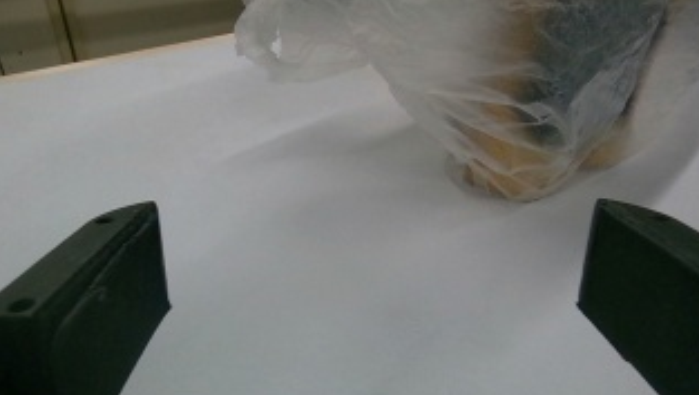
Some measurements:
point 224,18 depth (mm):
1660
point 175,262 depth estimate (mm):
218
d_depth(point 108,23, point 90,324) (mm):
1333
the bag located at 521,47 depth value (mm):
234
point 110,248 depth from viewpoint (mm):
74
